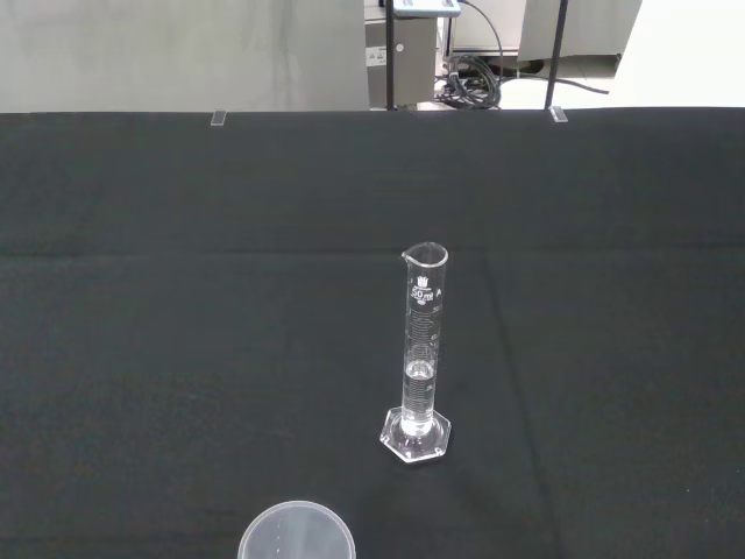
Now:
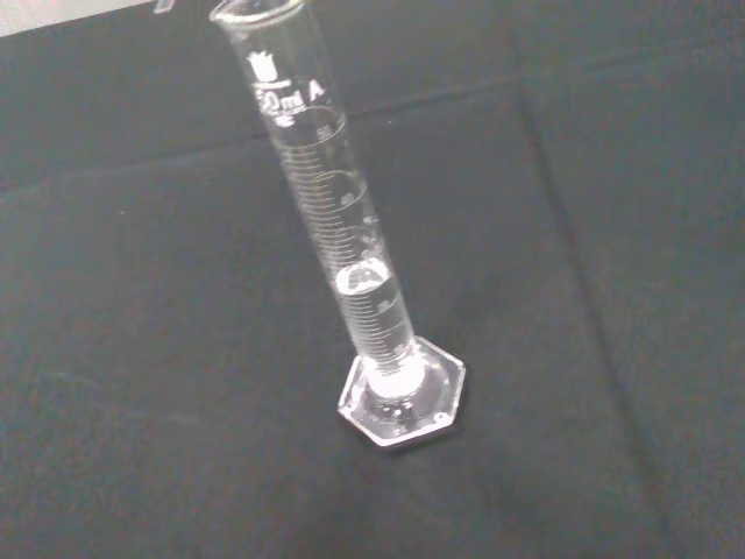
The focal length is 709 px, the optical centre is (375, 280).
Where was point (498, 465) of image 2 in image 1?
[468, 480]
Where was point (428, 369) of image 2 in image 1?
[433, 423]
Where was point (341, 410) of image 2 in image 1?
[381, 439]
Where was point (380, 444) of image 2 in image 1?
[405, 461]
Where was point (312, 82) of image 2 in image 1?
[438, 289]
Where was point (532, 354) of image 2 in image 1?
[488, 424]
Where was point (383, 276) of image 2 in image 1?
[430, 371]
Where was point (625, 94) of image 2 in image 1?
[549, 273]
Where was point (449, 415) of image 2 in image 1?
[443, 449]
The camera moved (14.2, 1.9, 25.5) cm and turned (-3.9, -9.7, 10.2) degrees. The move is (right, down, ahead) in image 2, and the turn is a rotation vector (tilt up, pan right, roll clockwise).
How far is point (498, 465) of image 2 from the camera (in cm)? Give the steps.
Same point in image 1: (468, 480)
Lens distortion: small
Without the rotation = (468, 480) rotated by (3.9, 9.7, -10.2) degrees = (622, 405)
Shift in x = 622 − 498 = 124 px
Pixels from centre = 622 − 375 = 247 px
Depth = (focal length × move right − pixels from centre × move ahead) / shift = (709 × 14.2 − 247 × 25.5) / 124 = (10067.8 − 6298.5) / 124 = 3769.3 / 124 = 30.4 cm
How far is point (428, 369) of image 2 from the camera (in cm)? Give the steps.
Same point in image 1: (433, 423)
Lens distortion: small
Without the rotation = (433, 423) rotated by (3.9, 9.7, -10.2) degrees = (576, 354)
Shift in x = 576 − 428 = 148 px
Pixels from centre = 576 − 375 = 201 px
Depth = (focal length × move right − pixels from centre × move ahead) / shift = (709 × 14.2 − 201 × 25.5) / 148 = (10067.8 − 5125.5) / 148 = 4942.3 / 148 = 33.4 cm
